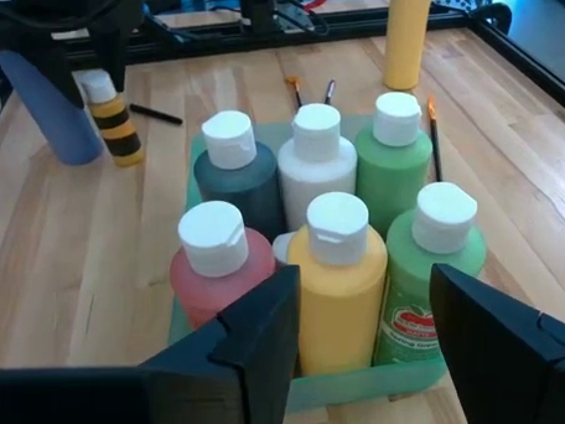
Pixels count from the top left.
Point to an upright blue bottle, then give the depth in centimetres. 48,110, 40.0 centimetres
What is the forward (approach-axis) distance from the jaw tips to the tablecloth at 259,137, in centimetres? not in the image
